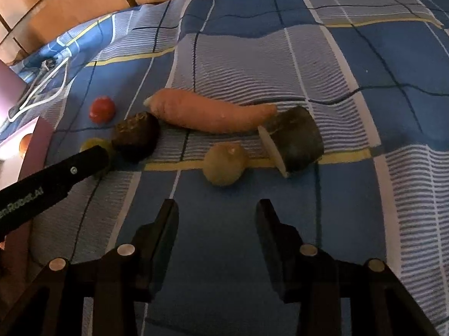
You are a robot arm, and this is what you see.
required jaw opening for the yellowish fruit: 0.03 m
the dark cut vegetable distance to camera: 0.12 m
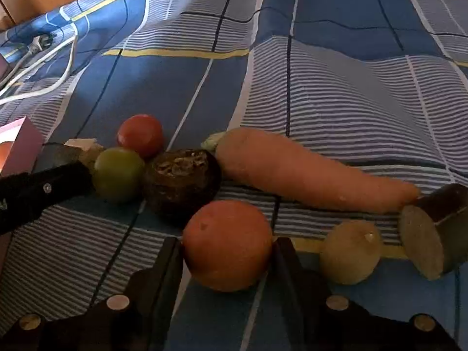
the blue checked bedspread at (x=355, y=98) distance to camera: 0.17 m
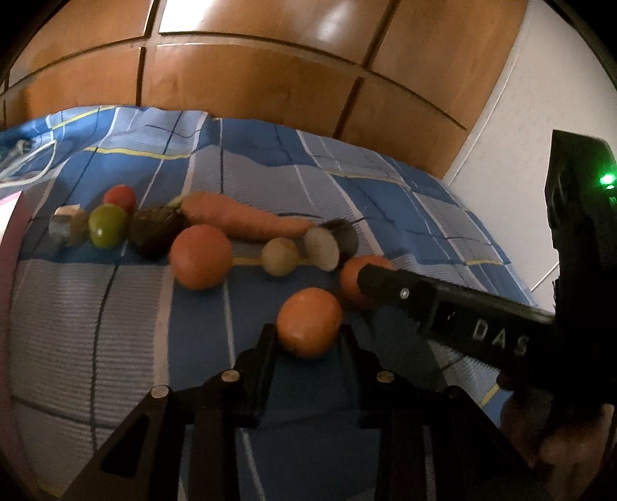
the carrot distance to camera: 0.17 m
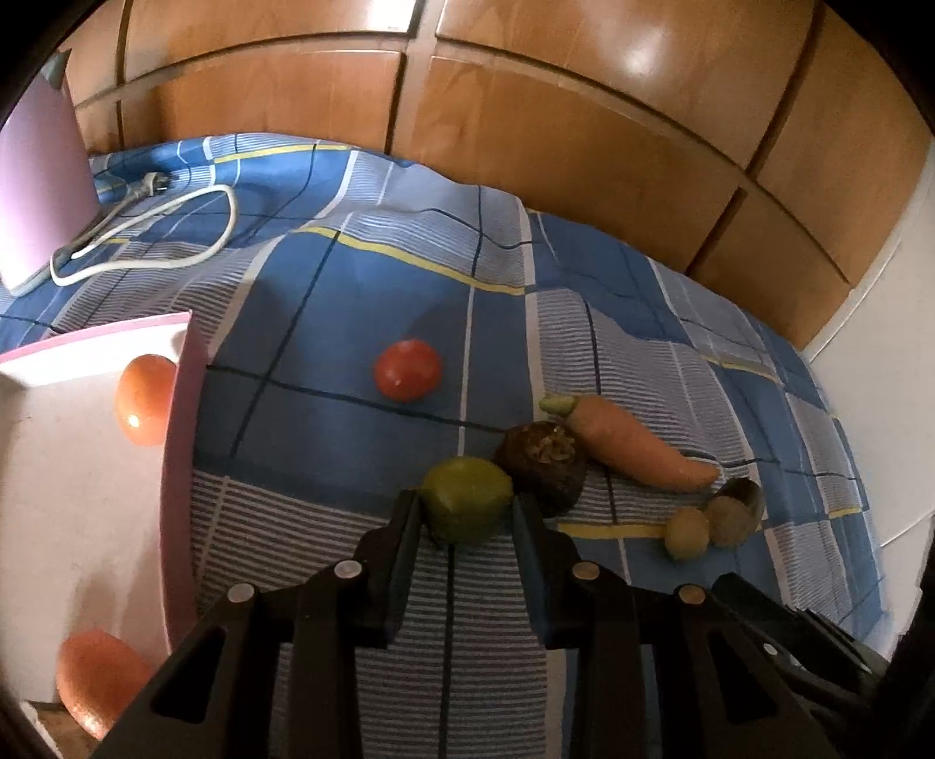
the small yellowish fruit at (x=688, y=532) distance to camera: 0.14 m
